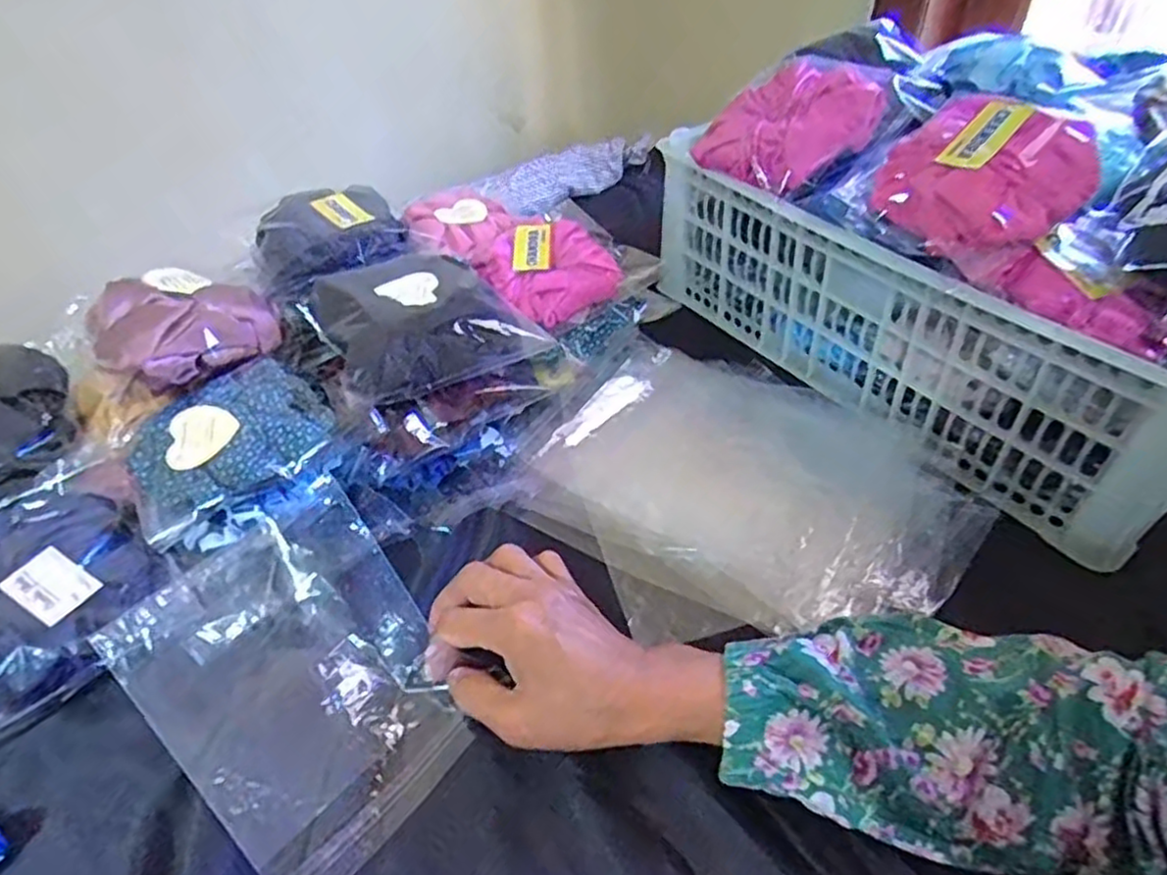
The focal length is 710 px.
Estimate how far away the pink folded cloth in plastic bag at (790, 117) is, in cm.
53.5
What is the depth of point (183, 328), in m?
0.474
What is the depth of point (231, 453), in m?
0.436
